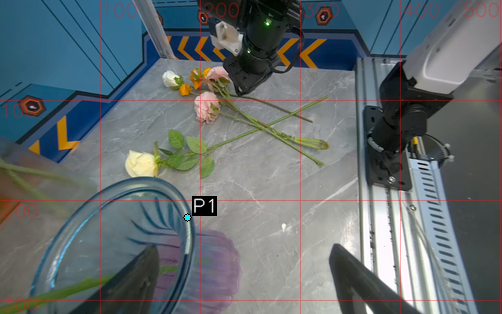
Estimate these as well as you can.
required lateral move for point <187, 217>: left
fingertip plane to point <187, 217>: 0.026 m
